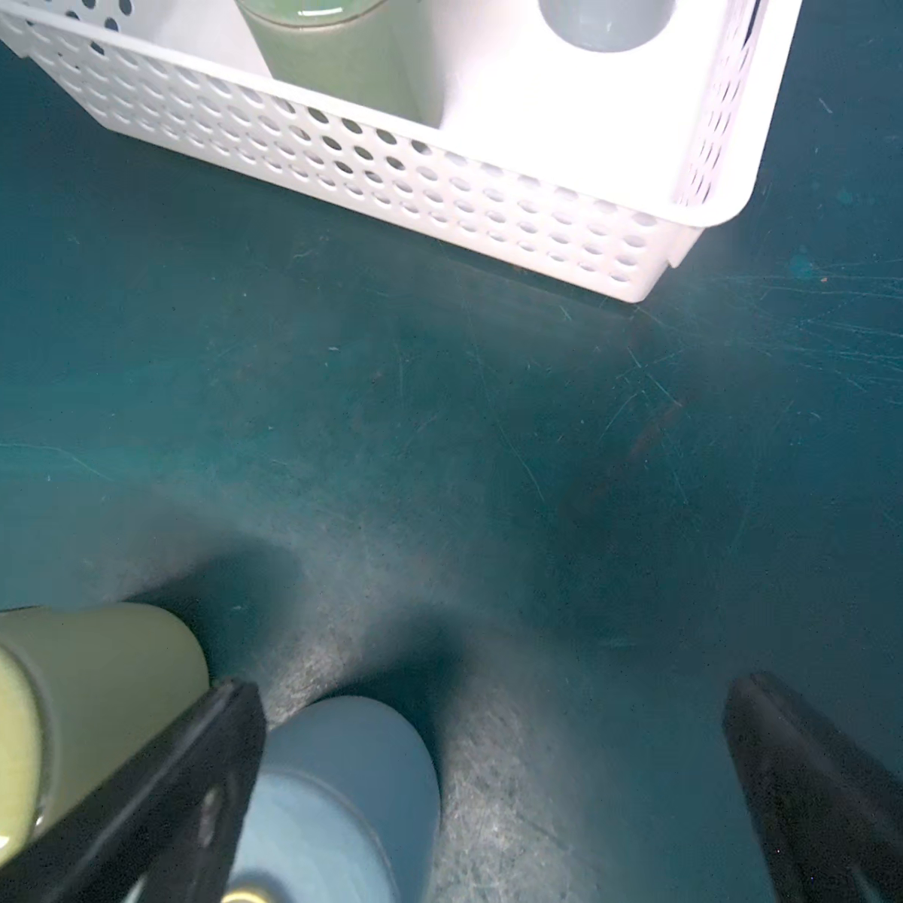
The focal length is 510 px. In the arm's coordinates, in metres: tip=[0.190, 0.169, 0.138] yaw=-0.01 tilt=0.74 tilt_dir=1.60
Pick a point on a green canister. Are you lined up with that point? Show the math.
Green canister: at (347, 48)
Where the gripper would land if lowered vertically: (496, 645)
Error right in the picture: about -0.060 m
Error up in the picture: about 0.217 m
Picture right, in the arm's axes = (cos(yaw), sin(yaw)) = (cos(-0.01), sin(-0.01)) = (1.000, -0.010)
Picture up, in the arm's axes = (-sin(yaw), cos(yaw)) = (0.010, 1.000)
Move = error right * picture right + error up * picture up = -0.060 * (1.000, -0.010) + 0.217 * (0.010, 1.000) = (-0.058, 0.218) m
Goal = tip + move = (0.190, 0.169) + (-0.058, 0.218) = (0.132, 0.387) m
Length of the move = sqrt((-0.058)^2 + 0.218^2) = 0.226 m
Lined up (within 0.02 m)? 0.226 >= 0.02, so no
